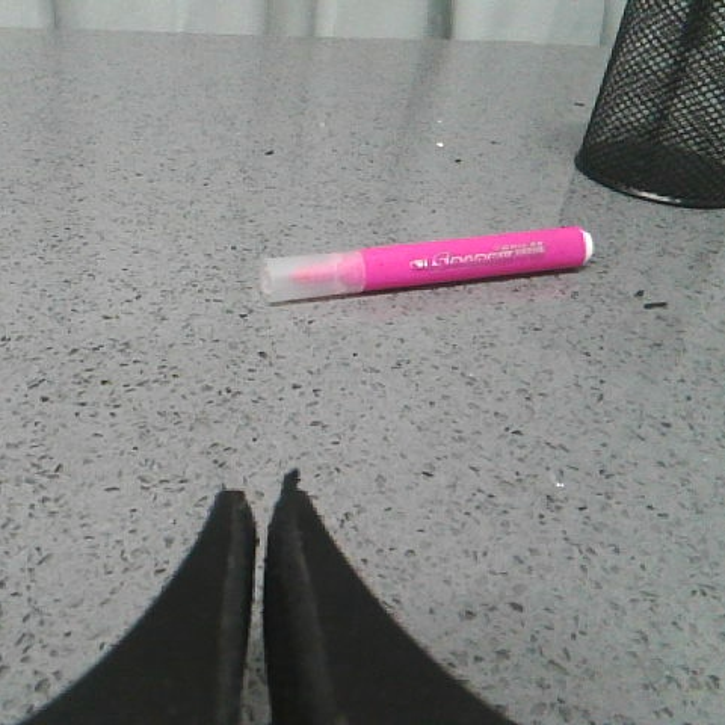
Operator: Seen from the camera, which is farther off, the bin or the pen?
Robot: the bin
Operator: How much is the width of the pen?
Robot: 0.016 metres
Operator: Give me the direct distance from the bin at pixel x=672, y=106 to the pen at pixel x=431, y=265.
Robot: 0.157 metres
